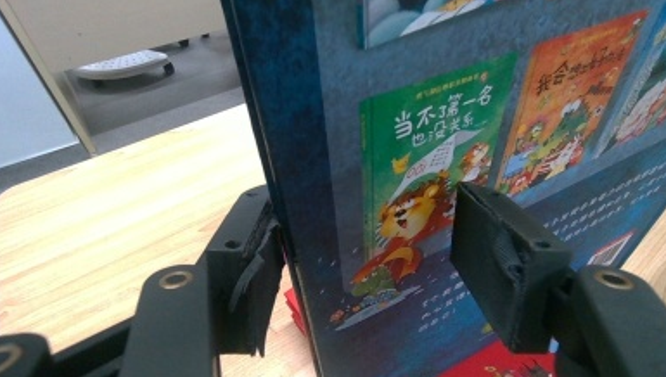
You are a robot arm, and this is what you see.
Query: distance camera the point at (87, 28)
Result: Estimated at 1211 mm.
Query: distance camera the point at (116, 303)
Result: Estimated at 291 mm.
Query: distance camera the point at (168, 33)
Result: Estimated at 1369 mm.
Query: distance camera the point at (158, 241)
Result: Estimated at 336 mm.
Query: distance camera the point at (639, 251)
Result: Estimated at 312 mm.
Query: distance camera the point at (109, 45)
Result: Estimated at 1278 mm.
